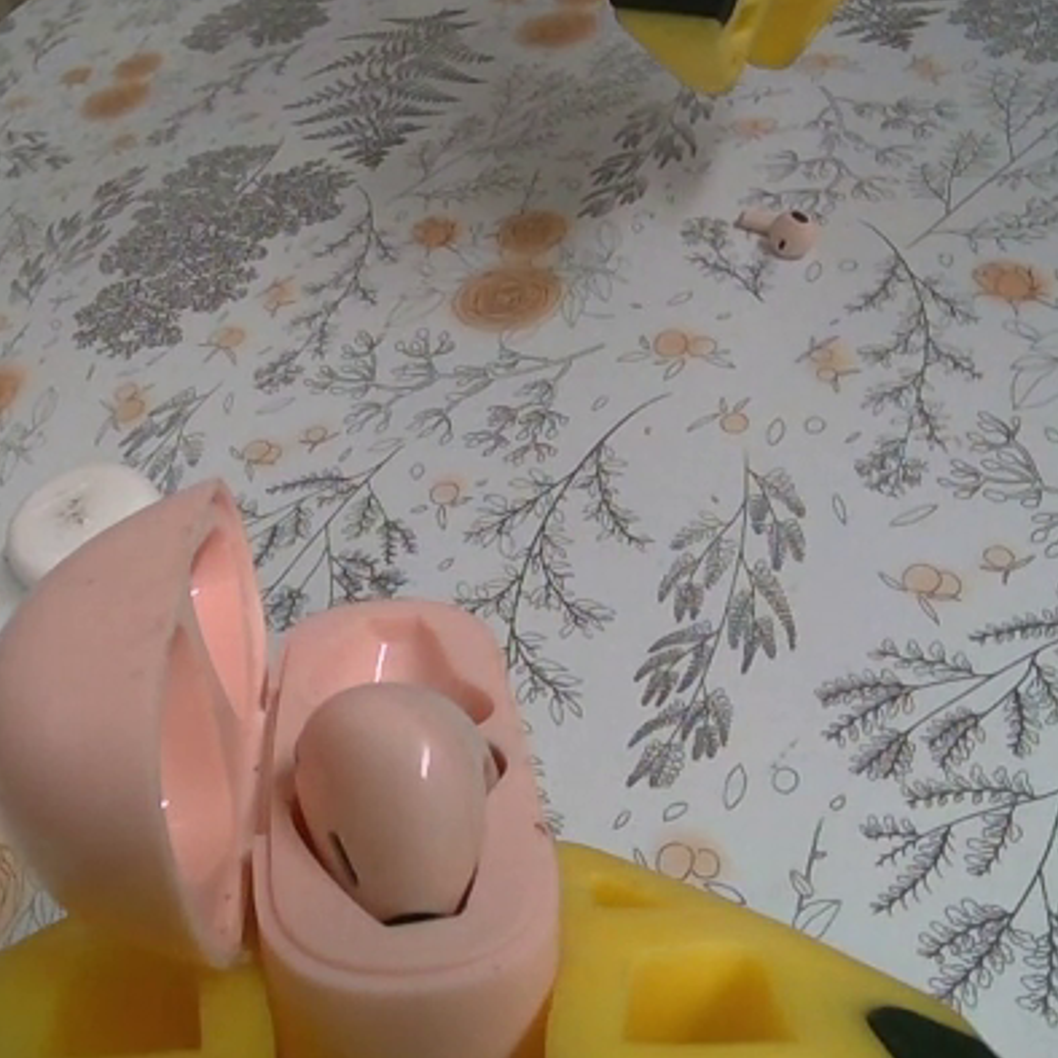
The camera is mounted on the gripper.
Input: Looking through the camera, which side of the earbud at pixel x=396, y=769 does the lid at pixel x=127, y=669 not sit on, right or left?
Output: right
Input: If this photo were mirrored horizontally, which would appear on the right, the earbud at pixel x=396, y=769 or the lid?
Output: the lid
